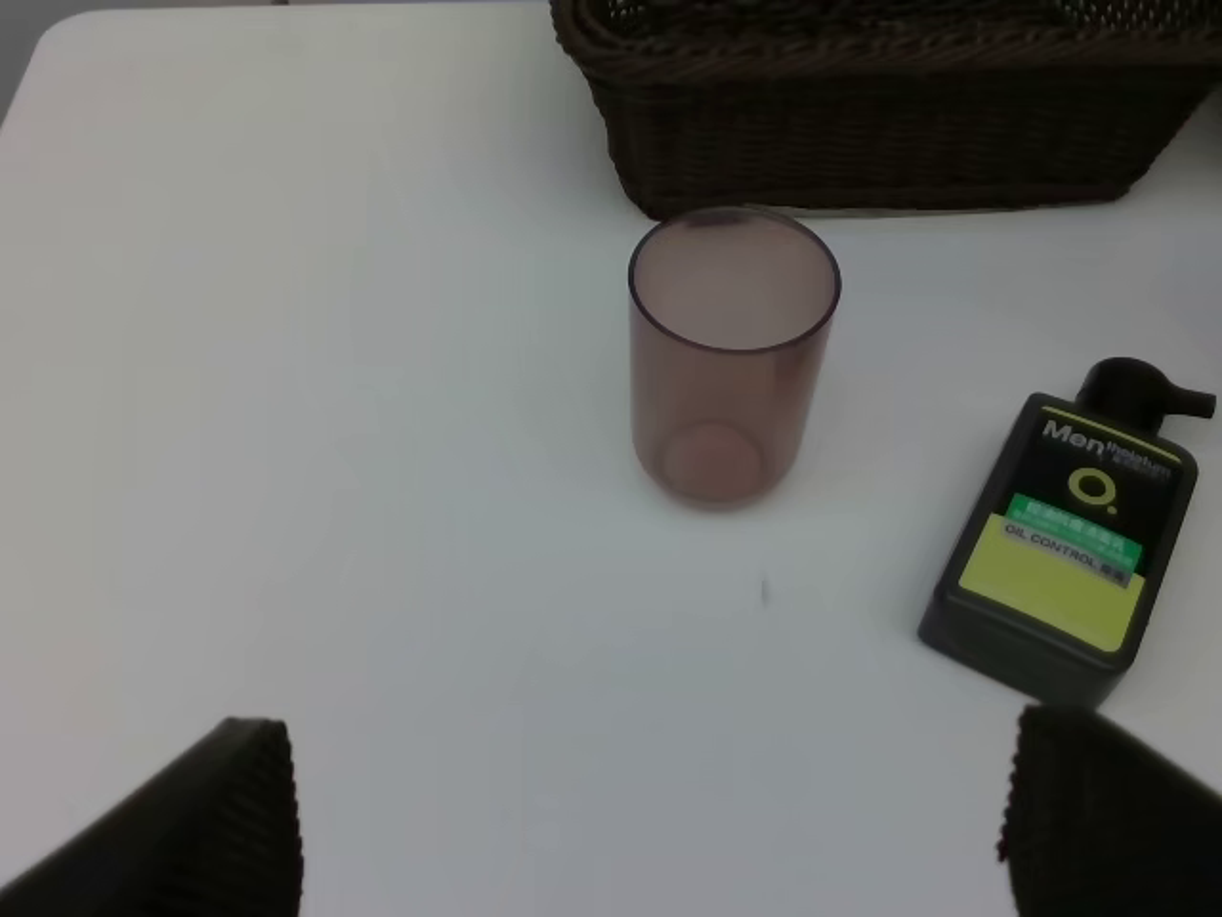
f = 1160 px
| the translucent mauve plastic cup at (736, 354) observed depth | 36 cm |
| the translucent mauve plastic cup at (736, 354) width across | 6 cm |
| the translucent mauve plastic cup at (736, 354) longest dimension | 11 cm |
